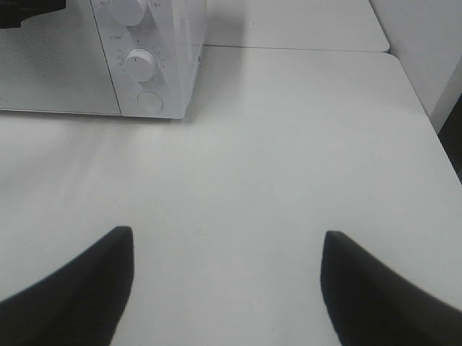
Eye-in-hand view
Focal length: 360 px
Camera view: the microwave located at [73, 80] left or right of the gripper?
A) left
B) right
A)
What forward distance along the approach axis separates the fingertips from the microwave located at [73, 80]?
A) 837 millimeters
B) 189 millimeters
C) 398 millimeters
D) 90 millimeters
C)
